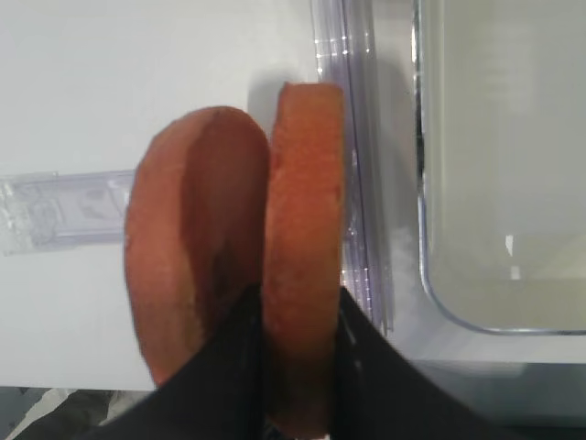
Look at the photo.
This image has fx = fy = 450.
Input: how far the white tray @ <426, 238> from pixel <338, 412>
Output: ~11.0cm
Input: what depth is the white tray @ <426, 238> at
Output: ~18.7cm
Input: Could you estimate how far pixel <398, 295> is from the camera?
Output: ~20.2cm
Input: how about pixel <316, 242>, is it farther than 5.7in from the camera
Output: no
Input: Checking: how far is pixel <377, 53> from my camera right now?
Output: ~16.6cm
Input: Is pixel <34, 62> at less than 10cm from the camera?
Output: no
